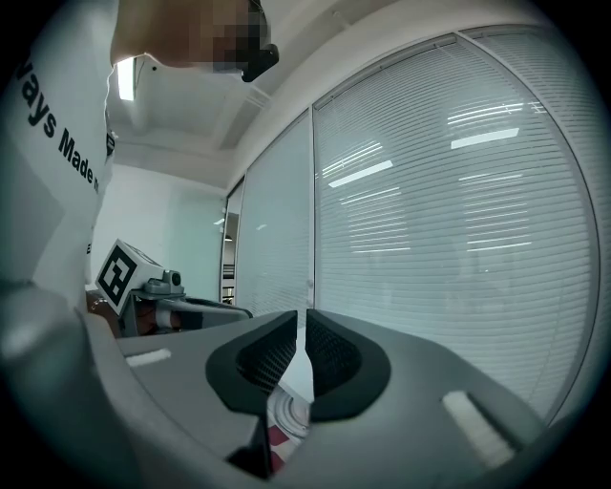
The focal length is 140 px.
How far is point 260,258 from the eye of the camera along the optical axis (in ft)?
3.509

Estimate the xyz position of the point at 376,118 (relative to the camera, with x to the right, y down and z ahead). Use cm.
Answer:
(32.7, -56.6, 50.2)

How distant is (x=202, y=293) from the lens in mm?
2028

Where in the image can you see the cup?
[288, 417]

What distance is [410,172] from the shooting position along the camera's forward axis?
40.7cm

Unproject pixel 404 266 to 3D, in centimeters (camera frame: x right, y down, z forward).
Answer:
(31.3, 7.9, 40.1)

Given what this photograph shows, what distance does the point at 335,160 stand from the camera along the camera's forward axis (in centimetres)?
65.2

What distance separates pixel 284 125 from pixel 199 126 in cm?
218.5

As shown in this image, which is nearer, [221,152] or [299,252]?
[299,252]

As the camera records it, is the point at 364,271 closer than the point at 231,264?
Yes

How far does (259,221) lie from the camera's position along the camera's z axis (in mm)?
1158

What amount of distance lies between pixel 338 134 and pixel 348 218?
487 mm

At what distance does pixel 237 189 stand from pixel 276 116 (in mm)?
1234

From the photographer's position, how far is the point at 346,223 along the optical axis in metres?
0.576

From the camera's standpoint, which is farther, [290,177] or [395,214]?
[290,177]

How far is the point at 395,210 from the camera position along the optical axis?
0.440m

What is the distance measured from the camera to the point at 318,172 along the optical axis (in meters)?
0.718

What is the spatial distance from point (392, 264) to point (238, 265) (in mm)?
1422
